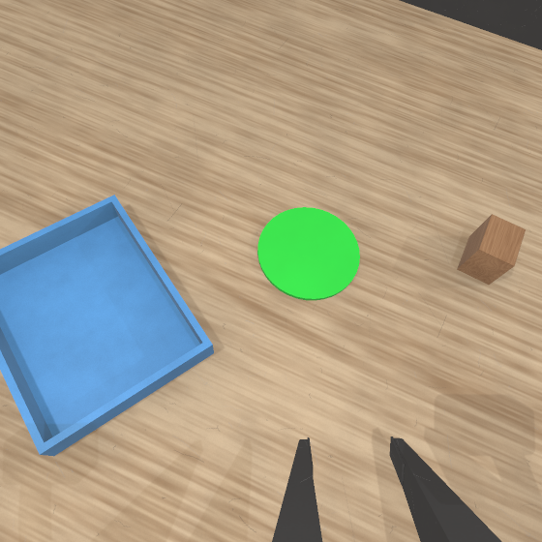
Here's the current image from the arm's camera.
> Distance of the coaster near (308, 254) from the lens (mm)? Return JSON.
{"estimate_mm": 393}
> What's the range from the camera to point (508, 33) (mm)? Return JSON.
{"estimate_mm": 651}
> I want the depth gap: how far behind point (39, 515) is the tray near (89, 324) (mm)? Return JSON.
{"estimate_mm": 55}
> Okay, point (77, 43) versus the block near (492, 250): which one's closer to the camera? Return JSON.
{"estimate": "block near (492, 250)"}
